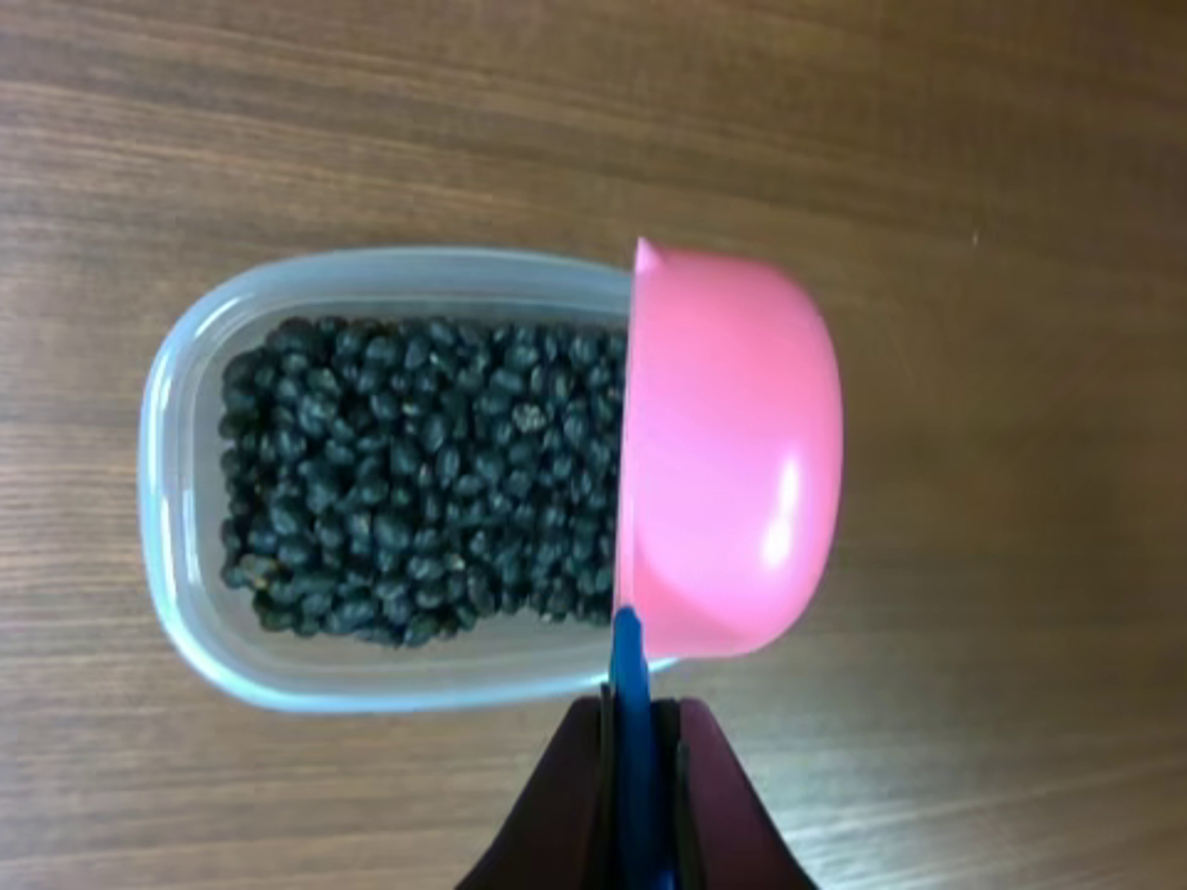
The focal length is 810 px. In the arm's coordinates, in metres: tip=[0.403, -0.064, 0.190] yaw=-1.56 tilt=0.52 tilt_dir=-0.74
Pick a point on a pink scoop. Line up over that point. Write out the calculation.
Pink scoop: pixel (730, 483)
Spot straight below the gripper: (457, 534)
Error right in the image ~ 0.018 m
Error up in the image ~ 0.029 m
Image right, in the arm's axes = (cos(yaw), sin(yaw)) = (cos(-1.56), sin(-1.56)) = (0.011, -1.000)
Image up, in the arm's axes = (-sin(yaw), cos(yaw)) = (1.000, 0.011)
Move = error right * image right + error up * image up = 0.018 * (0.011, -1.000) + 0.029 * (1.000, 0.011) = (0.029, -0.018) m
Target = tip + move = (0.403, -0.064) + (0.029, -0.018) = (0.432, -0.082) m
Distance to move = sqrt(0.029**2 + (-0.018)**2) = 0.034 m
Lined up to begin with (within 0.02 m)? 0.034 >= 0.02, so no
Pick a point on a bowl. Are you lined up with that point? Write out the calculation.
Bowl: pixel (527, 658)
Spot straight below the gripper: (457, 534)
Error right in the image ~ 0.018 m
Error up in the image ~ -0.035 m
Image right, in the arm's axes = (cos(yaw), sin(yaw)) = (cos(-1.56), sin(-1.56)) = (0.011, -1.000)
Image up, in the arm's axes = (-sin(yaw), cos(yaw)) = (1.000, 0.011)
Move = error right * image right + error up * image up = 0.018 * (0.011, -1.000) + (-0.035) * (1.000, 0.011) = (-0.035, -0.018) m
Target = tip + move = (0.403, -0.064) + (-0.035, -0.018) = (0.368, -0.082) m
Distance to move = sqrt((-0.035)**2 + (-0.018)**2) = 0.039 m
Lined up (within 0.02 m)? 0.039 >= 0.02, so no
